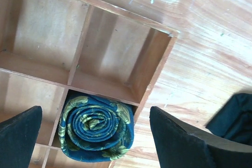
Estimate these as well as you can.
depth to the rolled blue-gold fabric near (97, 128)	22 centimeters.
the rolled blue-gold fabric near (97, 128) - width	8 centimeters.
